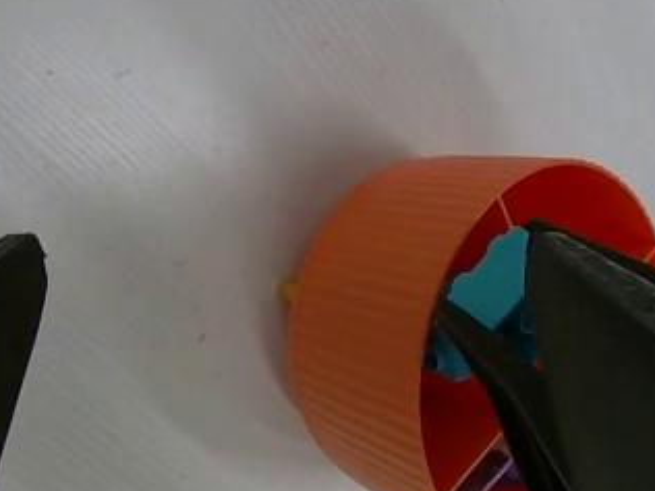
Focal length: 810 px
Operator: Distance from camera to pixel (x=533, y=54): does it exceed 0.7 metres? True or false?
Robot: False.
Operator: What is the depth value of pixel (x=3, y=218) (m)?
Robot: The camera is 0.266 metres from pixel (x=3, y=218).
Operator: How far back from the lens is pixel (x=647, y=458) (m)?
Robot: 0.101 metres or so.
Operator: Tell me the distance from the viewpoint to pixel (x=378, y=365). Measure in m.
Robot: 0.273 metres from the camera.
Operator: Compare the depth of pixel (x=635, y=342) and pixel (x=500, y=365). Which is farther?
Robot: Pixel (x=500, y=365) is deeper.
